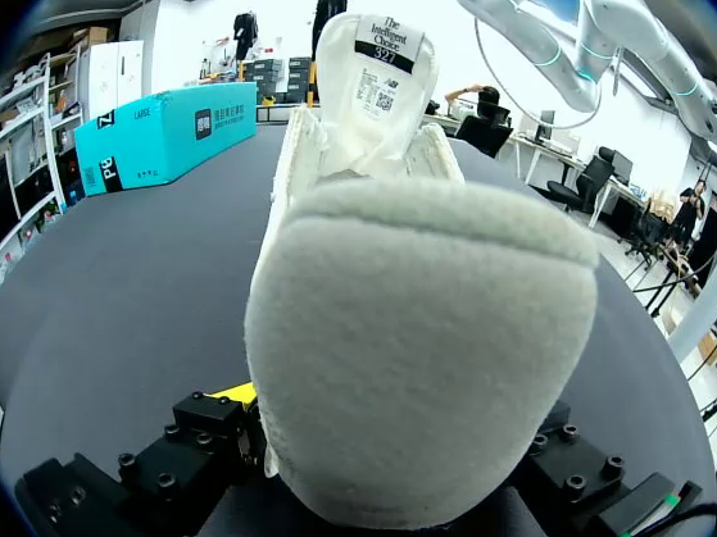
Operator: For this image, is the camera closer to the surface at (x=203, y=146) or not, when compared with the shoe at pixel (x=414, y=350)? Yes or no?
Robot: no
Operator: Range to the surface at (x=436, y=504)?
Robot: 0.047 m
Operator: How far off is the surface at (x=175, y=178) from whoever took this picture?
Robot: 0.356 m
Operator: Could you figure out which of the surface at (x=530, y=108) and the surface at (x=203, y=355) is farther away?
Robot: the surface at (x=530, y=108)
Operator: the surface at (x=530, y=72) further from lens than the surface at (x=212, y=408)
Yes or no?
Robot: yes
